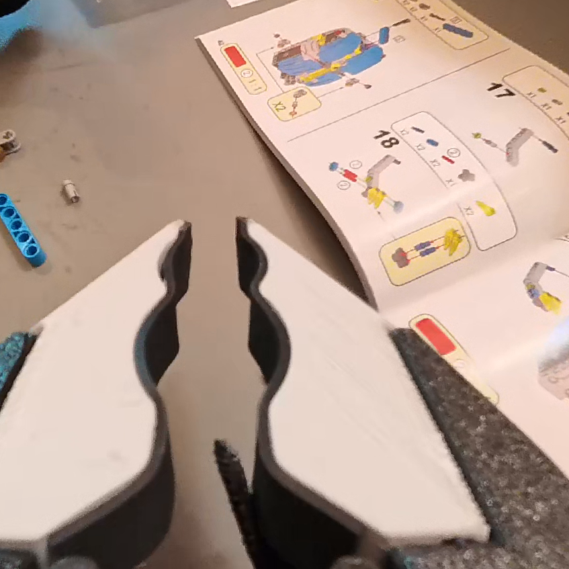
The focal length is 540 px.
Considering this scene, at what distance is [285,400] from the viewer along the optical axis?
0.268 feet

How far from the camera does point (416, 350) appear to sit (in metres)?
0.094

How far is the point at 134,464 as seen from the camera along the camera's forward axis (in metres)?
0.069

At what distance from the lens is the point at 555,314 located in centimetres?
20.4

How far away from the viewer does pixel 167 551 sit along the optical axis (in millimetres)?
174

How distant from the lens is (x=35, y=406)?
3.00 inches

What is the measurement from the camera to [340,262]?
0.227 m

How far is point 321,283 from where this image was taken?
109 millimetres

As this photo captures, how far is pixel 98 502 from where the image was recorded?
6.5 centimetres
